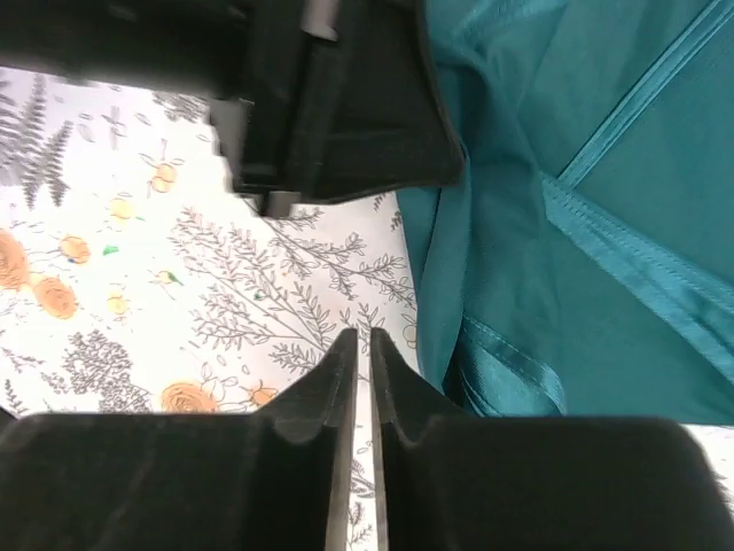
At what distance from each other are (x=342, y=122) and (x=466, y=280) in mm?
100

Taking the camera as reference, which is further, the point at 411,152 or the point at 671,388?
the point at 671,388

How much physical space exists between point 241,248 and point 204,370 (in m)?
0.084

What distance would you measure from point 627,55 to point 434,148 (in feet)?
0.281

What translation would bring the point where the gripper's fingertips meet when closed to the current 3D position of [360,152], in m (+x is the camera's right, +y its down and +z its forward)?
(-0.001, -0.063, 0.004)

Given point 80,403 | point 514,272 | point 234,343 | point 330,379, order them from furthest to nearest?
point 80,403, point 234,343, point 514,272, point 330,379

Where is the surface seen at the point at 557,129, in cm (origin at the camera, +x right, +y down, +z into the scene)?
(8.0, -6.3, 18.8)

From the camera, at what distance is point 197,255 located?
243mm

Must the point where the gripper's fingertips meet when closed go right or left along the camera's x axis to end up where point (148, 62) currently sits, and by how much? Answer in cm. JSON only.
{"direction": "left", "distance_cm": 4.7}

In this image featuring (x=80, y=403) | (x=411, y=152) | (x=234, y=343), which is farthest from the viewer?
(x=80, y=403)

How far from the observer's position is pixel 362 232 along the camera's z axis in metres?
0.220

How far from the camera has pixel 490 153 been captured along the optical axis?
7.39 inches

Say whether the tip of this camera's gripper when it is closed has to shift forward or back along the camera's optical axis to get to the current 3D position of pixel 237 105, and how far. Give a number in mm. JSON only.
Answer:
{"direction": "back", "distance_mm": 36}

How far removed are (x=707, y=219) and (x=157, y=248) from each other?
26.5 centimetres

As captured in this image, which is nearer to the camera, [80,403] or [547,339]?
[547,339]

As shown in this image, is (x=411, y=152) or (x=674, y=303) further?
(x=674, y=303)

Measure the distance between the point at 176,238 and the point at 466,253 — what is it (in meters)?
0.153

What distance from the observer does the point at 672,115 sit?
0.581 feet

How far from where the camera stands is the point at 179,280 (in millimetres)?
251

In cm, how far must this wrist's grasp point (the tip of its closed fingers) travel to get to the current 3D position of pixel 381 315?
8.4

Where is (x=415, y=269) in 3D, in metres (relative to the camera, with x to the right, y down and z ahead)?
(0.023, -0.006, 0.217)

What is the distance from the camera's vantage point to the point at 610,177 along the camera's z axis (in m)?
0.189

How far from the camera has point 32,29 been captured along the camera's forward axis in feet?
0.283

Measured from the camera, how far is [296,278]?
0.774 feet

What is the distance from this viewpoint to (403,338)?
0.772 ft

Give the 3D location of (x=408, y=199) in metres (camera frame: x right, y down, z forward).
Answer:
(0.019, -0.037, 0.207)

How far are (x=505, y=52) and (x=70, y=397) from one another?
33.2 centimetres
